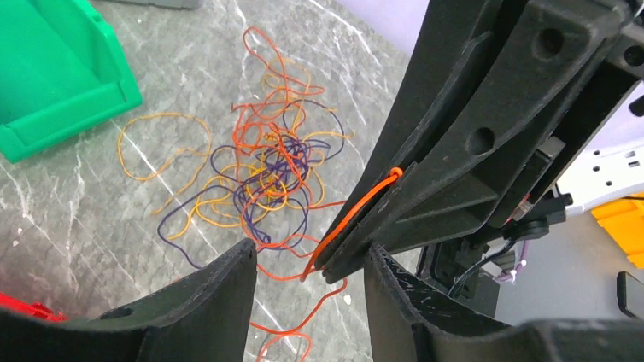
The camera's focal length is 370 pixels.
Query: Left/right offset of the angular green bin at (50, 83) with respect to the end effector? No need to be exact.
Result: I'd say 0.26 m left.
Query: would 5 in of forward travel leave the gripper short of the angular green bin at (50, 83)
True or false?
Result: True
